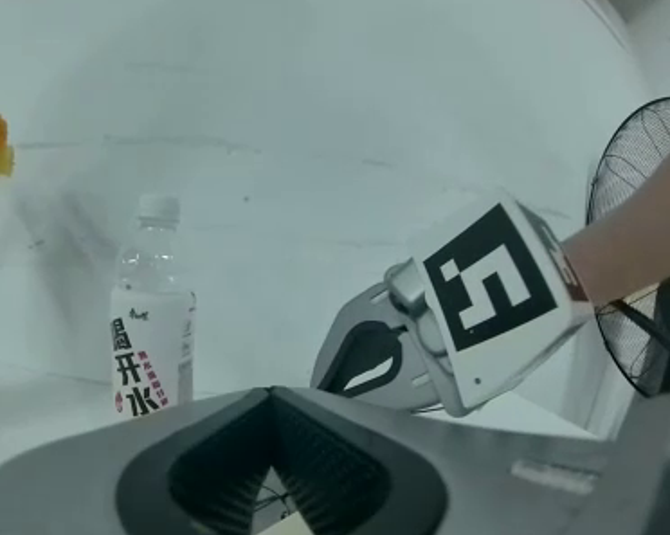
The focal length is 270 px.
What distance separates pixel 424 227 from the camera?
394mm

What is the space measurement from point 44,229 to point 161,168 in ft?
0.565

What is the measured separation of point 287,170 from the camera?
1.033 feet

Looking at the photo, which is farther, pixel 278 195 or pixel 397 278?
pixel 278 195

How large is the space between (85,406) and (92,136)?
36.0cm

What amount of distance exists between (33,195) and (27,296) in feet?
0.436

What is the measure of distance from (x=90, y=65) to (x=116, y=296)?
33.3cm

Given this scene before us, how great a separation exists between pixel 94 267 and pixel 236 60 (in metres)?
0.318

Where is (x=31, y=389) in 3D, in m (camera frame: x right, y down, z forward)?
(-0.396, 0.180, 0.204)

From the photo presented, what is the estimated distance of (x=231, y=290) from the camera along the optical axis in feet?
0.992

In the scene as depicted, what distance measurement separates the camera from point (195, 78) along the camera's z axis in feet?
0.856

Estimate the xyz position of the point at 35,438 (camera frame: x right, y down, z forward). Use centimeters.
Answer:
(-41.7, 27.1, 20.4)

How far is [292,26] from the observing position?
0.300 m

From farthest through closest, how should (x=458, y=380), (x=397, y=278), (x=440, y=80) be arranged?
1. (x=440, y=80)
2. (x=397, y=278)
3. (x=458, y=380)

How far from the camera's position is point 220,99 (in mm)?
276

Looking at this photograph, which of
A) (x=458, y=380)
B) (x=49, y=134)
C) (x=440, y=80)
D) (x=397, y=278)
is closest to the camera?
(x=458, y=380)

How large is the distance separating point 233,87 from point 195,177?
0.414 feet

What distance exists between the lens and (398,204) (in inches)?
14.79

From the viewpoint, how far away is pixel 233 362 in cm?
31.1

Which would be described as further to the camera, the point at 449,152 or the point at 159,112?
the point at 449,152

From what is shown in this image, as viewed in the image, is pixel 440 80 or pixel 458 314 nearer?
pixel 458 314

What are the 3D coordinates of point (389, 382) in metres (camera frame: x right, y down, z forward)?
(0.040, 0.079, 0.186)

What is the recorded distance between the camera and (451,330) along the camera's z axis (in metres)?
0.135
